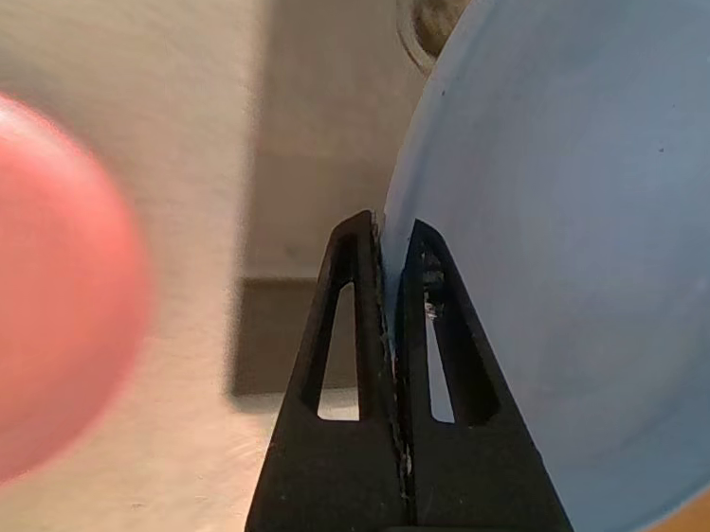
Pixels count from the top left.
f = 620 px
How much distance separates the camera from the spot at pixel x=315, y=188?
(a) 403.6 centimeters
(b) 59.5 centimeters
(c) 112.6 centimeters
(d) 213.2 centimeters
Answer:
b
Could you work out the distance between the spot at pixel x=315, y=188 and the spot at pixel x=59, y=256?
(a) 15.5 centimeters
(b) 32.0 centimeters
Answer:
b
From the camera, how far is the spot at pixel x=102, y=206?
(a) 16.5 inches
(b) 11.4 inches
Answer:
b
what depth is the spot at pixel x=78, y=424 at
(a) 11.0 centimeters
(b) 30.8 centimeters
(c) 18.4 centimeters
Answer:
b
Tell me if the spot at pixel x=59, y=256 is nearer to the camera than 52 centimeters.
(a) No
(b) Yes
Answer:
b
